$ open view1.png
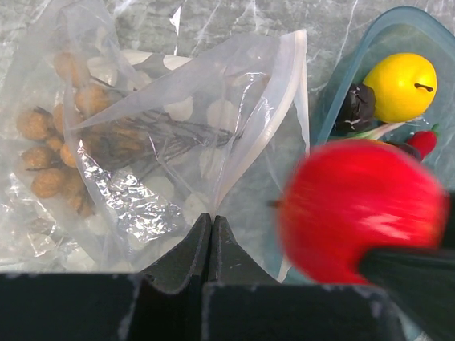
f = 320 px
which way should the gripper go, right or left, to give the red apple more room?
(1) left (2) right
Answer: (1)
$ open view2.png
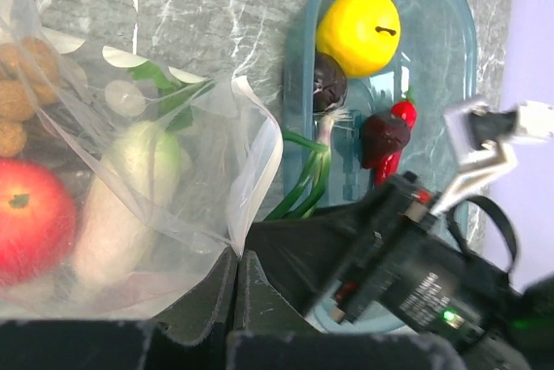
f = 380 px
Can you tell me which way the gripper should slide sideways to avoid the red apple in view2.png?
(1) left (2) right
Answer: (2)
